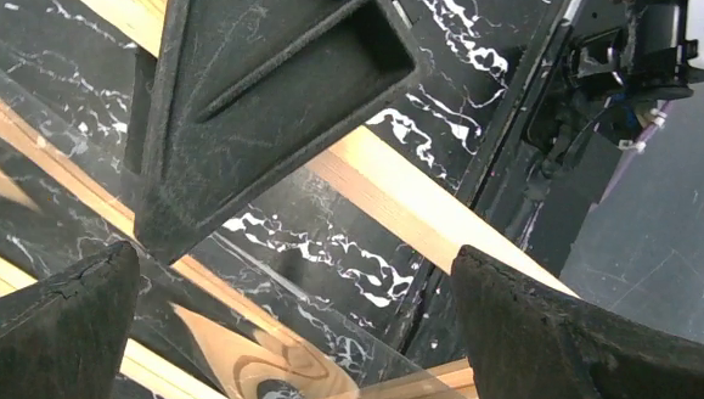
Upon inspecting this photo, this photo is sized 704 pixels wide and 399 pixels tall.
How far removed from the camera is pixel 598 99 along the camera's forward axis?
54.3 cm

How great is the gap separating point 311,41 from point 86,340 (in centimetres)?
8.4

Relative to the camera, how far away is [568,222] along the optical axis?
0.561 m

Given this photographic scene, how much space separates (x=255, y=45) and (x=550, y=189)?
48.5cm

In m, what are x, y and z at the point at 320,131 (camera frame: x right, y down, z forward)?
(-0.008, -0.017, 0.129)

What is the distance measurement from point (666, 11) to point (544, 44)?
0.399 feet

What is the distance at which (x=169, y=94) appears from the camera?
11.4cm

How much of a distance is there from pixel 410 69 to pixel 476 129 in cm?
41.3

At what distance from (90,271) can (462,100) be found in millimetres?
452

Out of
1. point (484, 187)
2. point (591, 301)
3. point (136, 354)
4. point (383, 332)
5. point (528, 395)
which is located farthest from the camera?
point (591, 301)

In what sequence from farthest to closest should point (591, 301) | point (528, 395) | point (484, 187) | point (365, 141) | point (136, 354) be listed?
point (591, 301)
point (484, 187)
point (136, 354)
point (365, 141)
point (528, 395)

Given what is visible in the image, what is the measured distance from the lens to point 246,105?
123 mm

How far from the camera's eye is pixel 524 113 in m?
0.534

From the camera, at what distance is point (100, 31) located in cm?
40.3

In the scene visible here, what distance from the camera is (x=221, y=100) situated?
11.8 cm

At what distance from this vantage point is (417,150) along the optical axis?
1.649 feet

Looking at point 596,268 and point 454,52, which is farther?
point 596,268

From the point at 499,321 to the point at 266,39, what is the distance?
82 millimetres

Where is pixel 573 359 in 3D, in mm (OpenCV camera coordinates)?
(34, 25, 86)

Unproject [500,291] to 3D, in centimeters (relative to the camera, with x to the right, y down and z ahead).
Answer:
(3.1, 1.9, 11.6)

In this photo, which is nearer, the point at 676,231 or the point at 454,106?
the point at 454,106

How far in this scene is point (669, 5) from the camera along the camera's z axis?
1.407 ft
